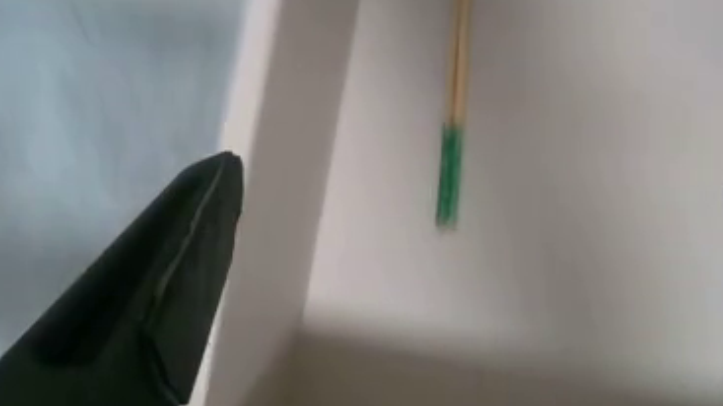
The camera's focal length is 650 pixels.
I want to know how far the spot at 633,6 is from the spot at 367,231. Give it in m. Around 0.24 m.
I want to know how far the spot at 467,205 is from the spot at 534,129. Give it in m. Around 0.07 m.
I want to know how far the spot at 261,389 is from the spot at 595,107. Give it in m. Around 0.29 m.
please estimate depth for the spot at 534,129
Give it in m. Around 0.44 m.
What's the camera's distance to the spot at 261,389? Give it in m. Around 0.42 m.
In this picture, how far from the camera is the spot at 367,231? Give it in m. Around 0.47 m.
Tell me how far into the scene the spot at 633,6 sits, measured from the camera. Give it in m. Around 0.43 m.
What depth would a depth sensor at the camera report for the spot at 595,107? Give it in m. Around 0.43 m.
